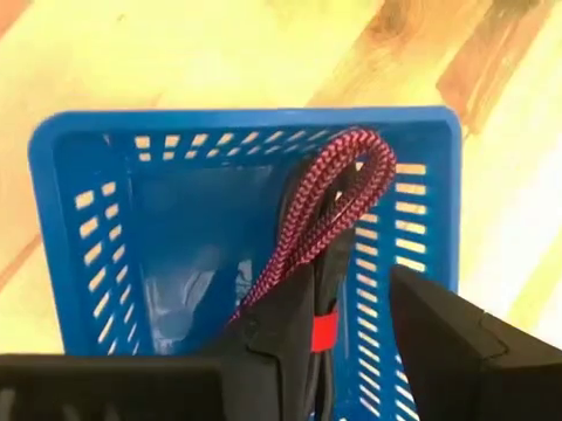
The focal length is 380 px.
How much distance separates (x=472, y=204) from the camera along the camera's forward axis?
0.197 m

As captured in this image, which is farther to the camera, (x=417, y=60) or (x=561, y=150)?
(x=561, y=150)

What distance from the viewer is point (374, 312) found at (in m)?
0.157

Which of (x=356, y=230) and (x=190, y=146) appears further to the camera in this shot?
(x=356, y=230)

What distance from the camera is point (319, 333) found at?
0.131m

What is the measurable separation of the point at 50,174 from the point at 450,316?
86 mm

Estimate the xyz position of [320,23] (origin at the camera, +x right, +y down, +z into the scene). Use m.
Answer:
(0.016, -0.077, 0.156)

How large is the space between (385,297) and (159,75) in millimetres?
119

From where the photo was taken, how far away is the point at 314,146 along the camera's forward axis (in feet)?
0.433

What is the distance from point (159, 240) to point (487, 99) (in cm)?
17.5

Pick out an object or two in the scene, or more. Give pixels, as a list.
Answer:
- dark red looped cord (337,185)
- red band (317,333)

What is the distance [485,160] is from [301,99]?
0.363ft

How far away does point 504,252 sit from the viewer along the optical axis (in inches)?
8.28

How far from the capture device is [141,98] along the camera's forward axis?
138 millimetres

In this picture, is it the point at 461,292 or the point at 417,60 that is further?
the point at 461,292

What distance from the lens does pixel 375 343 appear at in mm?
160

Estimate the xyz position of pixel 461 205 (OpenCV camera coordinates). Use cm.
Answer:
(9.7, -0.3, 19.5)

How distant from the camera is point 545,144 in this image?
21.0 cm
